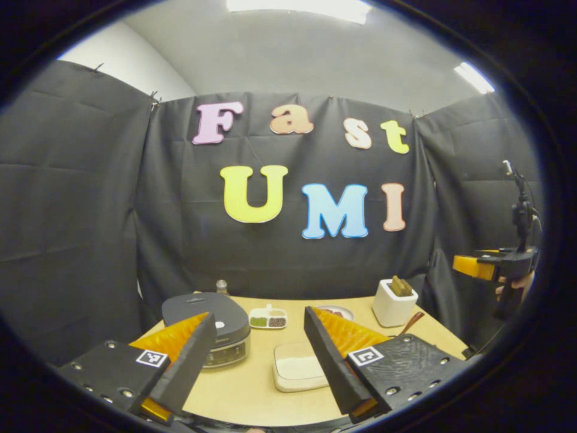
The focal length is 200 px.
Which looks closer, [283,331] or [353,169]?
[283,331]

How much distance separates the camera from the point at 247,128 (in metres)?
0.964

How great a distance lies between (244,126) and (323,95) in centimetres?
54.9

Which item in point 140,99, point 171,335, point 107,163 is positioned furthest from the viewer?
point 140,99

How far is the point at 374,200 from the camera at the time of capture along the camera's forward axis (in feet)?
3.187

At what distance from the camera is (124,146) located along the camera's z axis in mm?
747

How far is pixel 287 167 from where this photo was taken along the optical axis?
961 millimetres

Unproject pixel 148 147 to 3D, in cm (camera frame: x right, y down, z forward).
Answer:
(-85.2, -50.6, 89.0)

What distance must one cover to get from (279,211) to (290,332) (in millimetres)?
629

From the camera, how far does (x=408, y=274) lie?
98.5 cm

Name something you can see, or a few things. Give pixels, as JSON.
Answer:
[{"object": "rice cooker", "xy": [198, 308]}, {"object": "small white button", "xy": [219, 325]}]

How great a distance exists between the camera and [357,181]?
96.8 cm

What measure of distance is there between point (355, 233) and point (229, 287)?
2.462ft

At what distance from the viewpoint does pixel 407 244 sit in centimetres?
98.1

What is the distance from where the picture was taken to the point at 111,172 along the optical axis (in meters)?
0.674

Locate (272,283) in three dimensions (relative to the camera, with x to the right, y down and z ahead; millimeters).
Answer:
(-76, 398, 948)

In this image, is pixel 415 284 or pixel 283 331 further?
pixel 415 284

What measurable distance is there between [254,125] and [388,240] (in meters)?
1.037
